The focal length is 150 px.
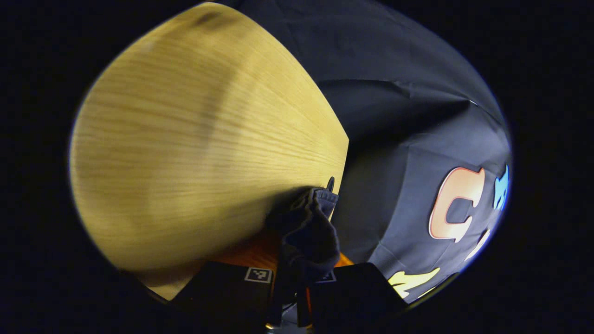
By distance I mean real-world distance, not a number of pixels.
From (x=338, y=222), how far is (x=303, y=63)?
0.603 metres

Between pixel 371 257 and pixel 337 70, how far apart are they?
69.2cm

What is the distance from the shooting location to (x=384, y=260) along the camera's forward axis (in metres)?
0.326

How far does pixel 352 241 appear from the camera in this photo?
0.383 meters

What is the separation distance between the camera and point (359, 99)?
1.384 feet

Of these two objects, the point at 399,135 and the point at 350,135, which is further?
the point at 350,135

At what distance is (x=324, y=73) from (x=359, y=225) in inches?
22.20

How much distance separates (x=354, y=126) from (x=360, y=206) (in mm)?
277

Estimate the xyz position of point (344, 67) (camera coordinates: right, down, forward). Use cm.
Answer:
(15.4, -37.6, 35.8)

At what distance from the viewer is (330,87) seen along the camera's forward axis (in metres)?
0.451

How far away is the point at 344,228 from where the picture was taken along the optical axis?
1.321ft

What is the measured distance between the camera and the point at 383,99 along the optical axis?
38.0 cm

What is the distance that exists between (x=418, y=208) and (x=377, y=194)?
0.147m

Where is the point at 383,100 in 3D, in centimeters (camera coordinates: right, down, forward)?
(28.6, -26.0, 38.1)

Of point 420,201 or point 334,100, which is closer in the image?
point 420,201

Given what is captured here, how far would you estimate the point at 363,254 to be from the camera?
35.9 centimetres

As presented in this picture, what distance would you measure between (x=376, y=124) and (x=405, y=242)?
43.3 centimetres

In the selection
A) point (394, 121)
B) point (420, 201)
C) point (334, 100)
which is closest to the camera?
point (420, 201)

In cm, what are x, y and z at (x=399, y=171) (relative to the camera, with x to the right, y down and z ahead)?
(28.9, 0.6, 34.5)

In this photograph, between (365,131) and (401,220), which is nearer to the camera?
(401,220)

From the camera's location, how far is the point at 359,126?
42.3cm

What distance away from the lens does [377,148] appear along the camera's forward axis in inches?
15.07

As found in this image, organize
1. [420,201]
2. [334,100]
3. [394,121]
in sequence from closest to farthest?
[420,201] < [394,121] < [334,100]
